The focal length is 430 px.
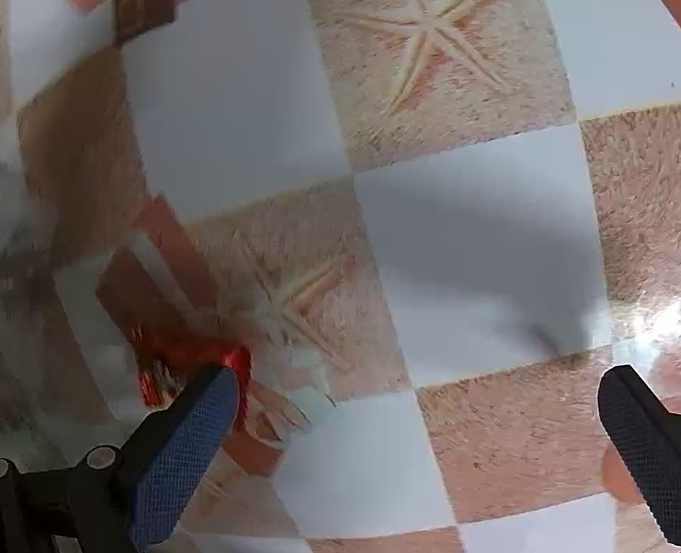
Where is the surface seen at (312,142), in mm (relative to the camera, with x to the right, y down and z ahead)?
(-8, -34, 108)

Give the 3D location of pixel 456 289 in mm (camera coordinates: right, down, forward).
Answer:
(31, 4, 112)

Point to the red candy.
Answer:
(180,367)

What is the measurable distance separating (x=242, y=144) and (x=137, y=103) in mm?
40

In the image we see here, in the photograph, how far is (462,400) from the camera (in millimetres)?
123

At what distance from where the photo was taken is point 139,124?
0.381ft

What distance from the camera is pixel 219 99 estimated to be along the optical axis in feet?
0.356

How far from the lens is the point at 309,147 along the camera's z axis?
10.8 centimetres

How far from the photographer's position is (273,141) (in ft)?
0.359

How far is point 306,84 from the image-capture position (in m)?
0.103

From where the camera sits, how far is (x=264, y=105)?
10.7 centimetres

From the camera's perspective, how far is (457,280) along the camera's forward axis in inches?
4.38
